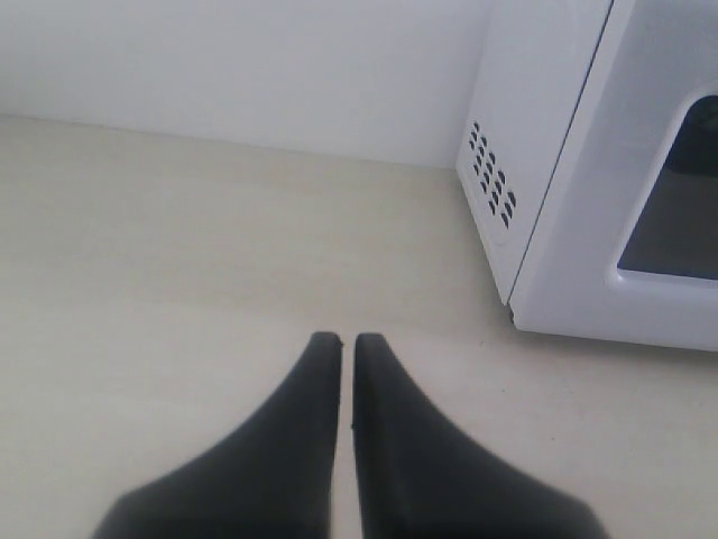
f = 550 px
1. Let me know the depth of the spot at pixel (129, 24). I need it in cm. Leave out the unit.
56.5
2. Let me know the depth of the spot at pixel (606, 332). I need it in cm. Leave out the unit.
38.9
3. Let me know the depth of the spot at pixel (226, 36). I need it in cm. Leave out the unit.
56.8
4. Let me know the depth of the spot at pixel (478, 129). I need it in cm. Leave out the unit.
54.5
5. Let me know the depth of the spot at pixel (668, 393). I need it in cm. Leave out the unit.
37.9
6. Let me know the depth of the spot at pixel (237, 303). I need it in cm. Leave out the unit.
41.6
